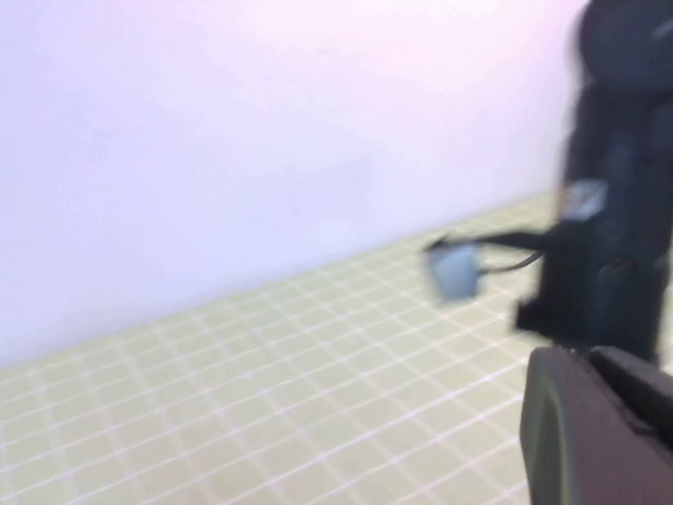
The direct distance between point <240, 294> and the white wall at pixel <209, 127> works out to 0.206 m.
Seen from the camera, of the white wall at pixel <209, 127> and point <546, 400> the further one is the white wall at pixel <209, 127>.
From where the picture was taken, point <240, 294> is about 0.786 m away.
